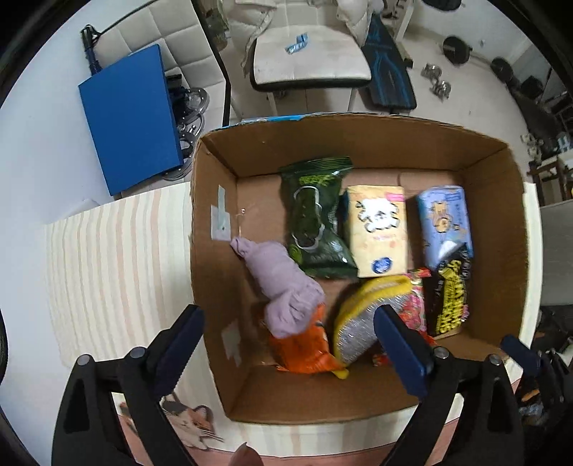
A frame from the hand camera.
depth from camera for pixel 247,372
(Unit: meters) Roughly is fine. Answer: 0.22 meters
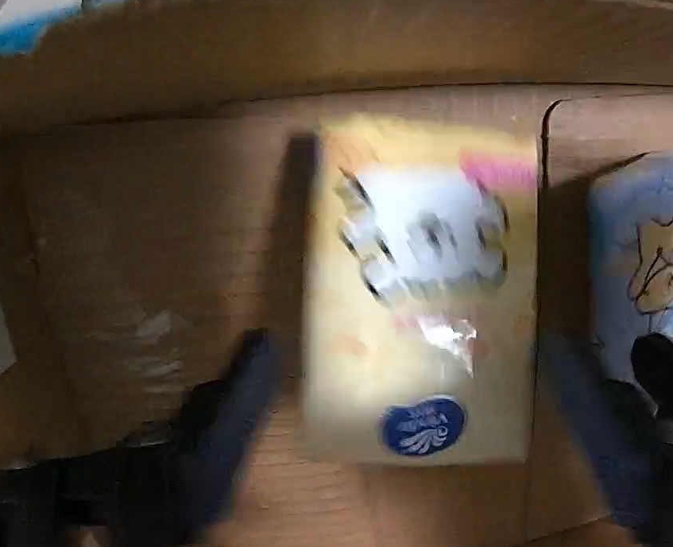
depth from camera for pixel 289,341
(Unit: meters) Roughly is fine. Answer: 0.18 meters
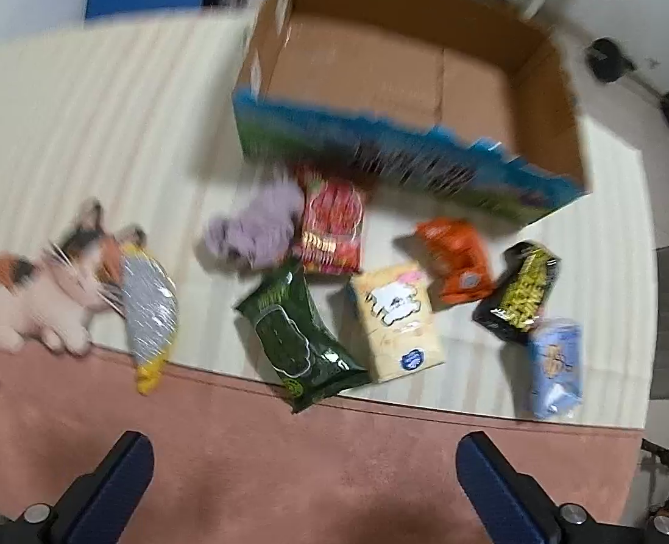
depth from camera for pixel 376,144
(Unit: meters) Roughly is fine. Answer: 0.30 meters
